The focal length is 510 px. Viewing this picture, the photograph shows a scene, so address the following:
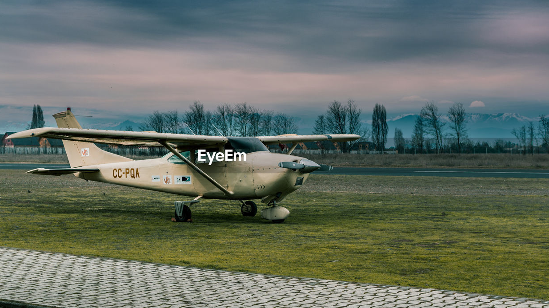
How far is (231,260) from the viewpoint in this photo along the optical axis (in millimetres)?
8039

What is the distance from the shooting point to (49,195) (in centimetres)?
2075

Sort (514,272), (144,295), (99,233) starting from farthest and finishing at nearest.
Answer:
(99,233), (514,272), (144,295)

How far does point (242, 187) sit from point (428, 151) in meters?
66.0

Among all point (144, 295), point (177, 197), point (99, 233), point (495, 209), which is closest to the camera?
point (144, 295)

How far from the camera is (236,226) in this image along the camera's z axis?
1241 centimetres

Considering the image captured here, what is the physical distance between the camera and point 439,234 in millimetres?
10880

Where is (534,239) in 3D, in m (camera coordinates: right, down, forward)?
(5.13, 1.69, 10.12)

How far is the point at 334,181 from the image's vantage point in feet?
94.3

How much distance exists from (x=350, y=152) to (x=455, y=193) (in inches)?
2150

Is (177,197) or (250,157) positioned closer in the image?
(250,157)

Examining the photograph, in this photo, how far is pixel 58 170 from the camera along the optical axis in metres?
14.8

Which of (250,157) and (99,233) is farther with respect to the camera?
(250,157)

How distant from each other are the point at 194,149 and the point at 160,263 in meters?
6.62

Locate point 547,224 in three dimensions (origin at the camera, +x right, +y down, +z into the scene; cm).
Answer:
(661, 171, 1241)

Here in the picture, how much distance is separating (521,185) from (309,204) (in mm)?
14013

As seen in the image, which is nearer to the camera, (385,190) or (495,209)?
(495,209)

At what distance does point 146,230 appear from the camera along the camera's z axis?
1175 centimetres

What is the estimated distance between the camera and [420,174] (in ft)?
115

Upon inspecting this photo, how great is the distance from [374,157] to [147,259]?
50.9 metres

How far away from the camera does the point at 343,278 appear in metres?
6.83

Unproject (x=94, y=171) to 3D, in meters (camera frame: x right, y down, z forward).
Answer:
(-5.59, 0.56, 15.82)

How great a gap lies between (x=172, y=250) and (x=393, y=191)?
15789 mm
